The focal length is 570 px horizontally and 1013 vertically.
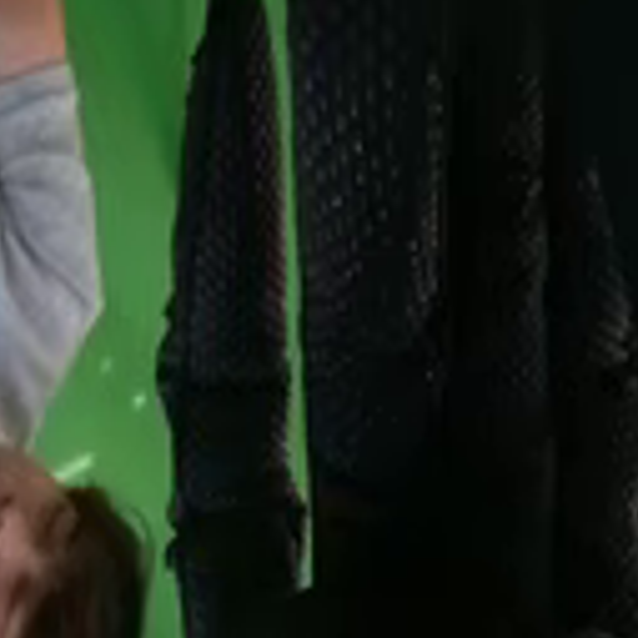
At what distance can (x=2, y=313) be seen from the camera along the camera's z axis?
2.365 ft

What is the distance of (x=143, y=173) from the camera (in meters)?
1.017

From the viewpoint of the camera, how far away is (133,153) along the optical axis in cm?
100.4

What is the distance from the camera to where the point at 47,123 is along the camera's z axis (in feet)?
2.390

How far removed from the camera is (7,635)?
64.3cm

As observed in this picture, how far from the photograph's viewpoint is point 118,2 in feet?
3.154
